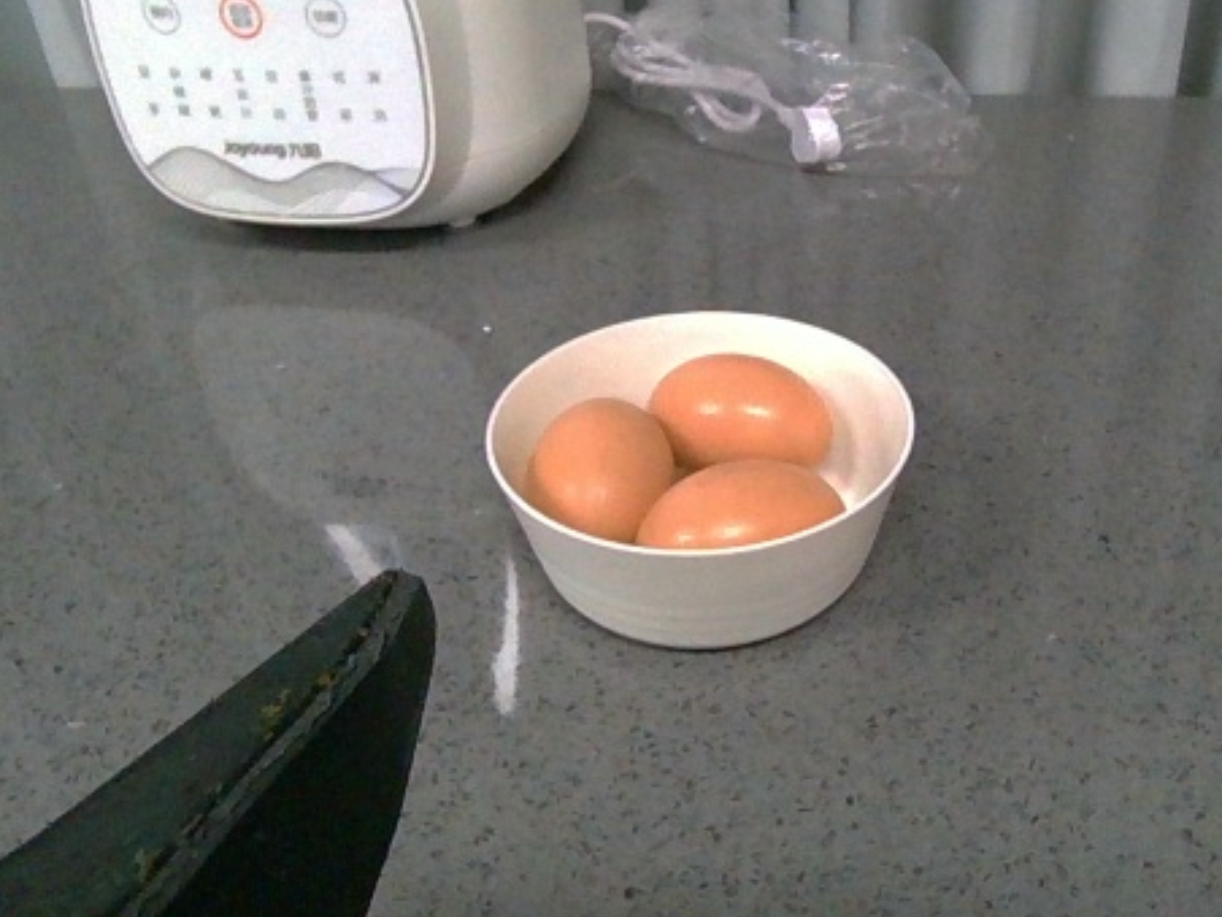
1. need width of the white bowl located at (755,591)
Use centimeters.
11.1 cm
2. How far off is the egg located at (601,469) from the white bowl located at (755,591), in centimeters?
5.7 cm
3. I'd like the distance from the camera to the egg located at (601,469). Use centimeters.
29.7 cm
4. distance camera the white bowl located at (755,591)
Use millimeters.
272 mm
